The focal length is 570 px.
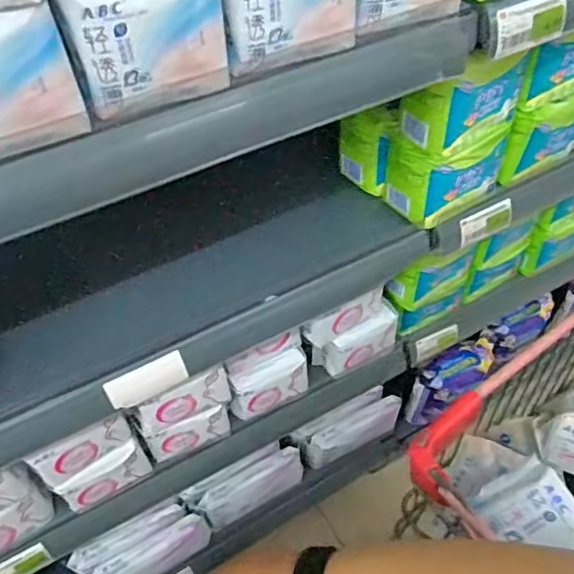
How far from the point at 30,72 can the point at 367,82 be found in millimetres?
256

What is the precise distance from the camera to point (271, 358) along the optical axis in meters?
0.73

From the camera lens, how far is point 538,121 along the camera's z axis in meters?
0.64

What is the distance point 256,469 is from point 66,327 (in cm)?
42.3

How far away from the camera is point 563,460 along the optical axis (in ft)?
1.62

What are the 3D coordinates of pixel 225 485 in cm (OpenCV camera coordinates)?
(-9.7, 31.7, 88.7)

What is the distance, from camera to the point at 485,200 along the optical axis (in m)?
0.70

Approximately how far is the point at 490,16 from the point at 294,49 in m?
0.19

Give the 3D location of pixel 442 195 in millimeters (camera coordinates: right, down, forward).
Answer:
(177, -103, 645)

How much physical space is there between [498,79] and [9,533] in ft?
2.44

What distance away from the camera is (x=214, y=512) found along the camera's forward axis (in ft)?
2.90

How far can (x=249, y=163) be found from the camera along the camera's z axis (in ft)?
2.24

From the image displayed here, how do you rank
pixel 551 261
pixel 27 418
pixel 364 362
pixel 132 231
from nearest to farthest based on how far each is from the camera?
pixel 27 418 < pixel 132 231 < pixel 364 362 < pixel 551 261

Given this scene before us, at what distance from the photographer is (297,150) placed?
0.71m

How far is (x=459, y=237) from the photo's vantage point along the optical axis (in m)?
0.70

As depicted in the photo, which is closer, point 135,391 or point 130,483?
point 135,391

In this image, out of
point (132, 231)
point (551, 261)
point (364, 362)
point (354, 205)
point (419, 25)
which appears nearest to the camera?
point (419, 25)

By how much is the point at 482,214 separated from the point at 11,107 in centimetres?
53.4

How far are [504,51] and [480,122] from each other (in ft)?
0.31

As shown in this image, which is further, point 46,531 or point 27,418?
point 46,531

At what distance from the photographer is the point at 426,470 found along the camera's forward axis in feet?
1.40

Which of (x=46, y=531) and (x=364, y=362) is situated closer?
(x=46, y=531)

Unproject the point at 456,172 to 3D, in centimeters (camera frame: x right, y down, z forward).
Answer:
(18.7, -12.5, 63.0)
